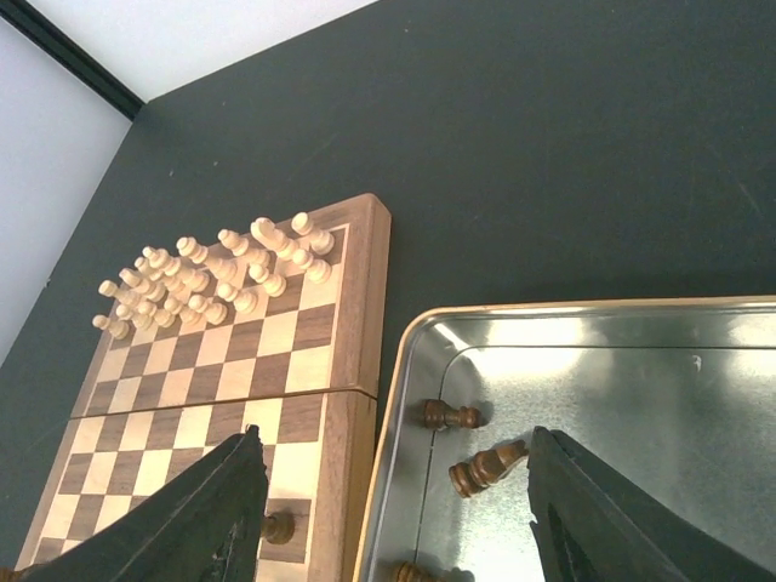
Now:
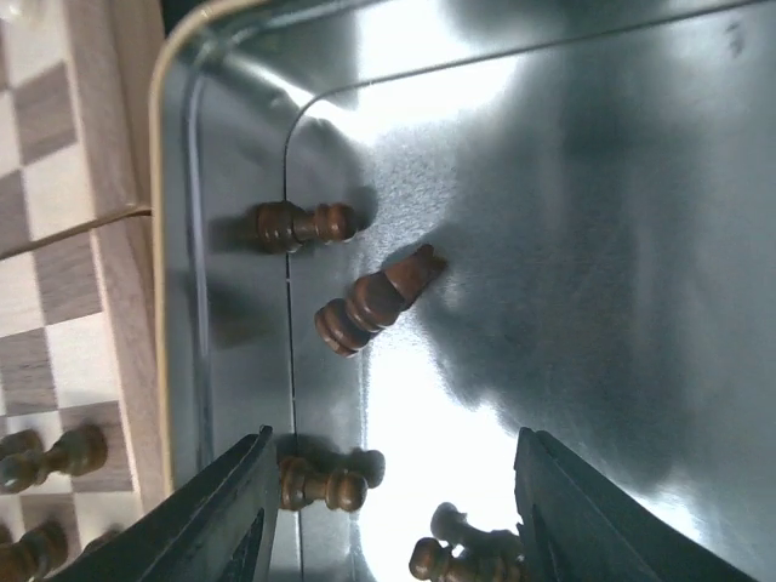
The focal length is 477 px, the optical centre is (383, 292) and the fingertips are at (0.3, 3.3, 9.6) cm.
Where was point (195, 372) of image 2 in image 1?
[383, 492]
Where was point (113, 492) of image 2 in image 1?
[289, 563]
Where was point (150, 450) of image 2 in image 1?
[324, 536]
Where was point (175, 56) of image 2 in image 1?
[414, 324]
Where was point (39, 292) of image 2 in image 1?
[279, 423]
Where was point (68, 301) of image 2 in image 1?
[297, 431]
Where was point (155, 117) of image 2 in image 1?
[401, 349]
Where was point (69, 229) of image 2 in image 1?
[310, 390]
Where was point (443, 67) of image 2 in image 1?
[541, 346]
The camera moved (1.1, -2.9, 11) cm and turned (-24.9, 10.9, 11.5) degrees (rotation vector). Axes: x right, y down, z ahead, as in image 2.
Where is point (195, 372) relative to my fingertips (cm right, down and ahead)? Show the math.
Same point in image 1: (383, 492)
Lens distortion: small
Without the rotation = (383, 492) rotated by (24.9, -10.9, -11.5) degrees = (311, 281)
Parallax in x = 311 - 195 = 116 px
Pixels from centre = 311 - 383 = -72 px
Depth = (focal length * move right - pixels from centre * move ahead) / parallax = (477 * 1.1 - (-72) * 11) / 116 = (524.7 - (-792)) / 116 = 1316.7 / 116 = 11.4 cm
Right of the camera = (x - centre x) * depth / focal length = (195 - 383) * 11.4 / 477 = -4.5 cm
Down from the camera = (y - centre y) * depth / focal length = (372 - 292) * 11.4 / 477 = 1.9 cm
From the fingertips = (right, down, depth) - fingertips = (-4.5, 1.9, 11.4) - (0.3, 3.3, 9.6) = (-4.8, -1.4, 1.8) cm
Is that point where the fingertips would close? no
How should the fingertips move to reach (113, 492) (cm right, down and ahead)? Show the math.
Same point in image 1: (289, 563)
Lens distortion: small
Without the rotation = (289, 563) rotated by (24.9, -10.9, -11.5) degrees = (242, 358)
Parallax in y = 358 - 492 = -134 px
Pixels from centre = 358 - 292 = 66 px
Depth = (focal length * move down - pixels from centre * move ahead) / parallax = (477 * (-2.9) - 66 * 11) / (-134) = (-1383.3 - 726) / (-134) = -2109.3 / (-134) = 15.7 cm
Right of the camera ≈ -9.0 cm
Down from the camera ≈ 6.7 cm
From the fingertips = (right, down, depth) - fingertips = (-9.0, 6.7, 15.7) - (0.3, 3.3, 9.6) = (-9.3, 3.4, 6.1) cm
Is that point where the fingertips would close? no
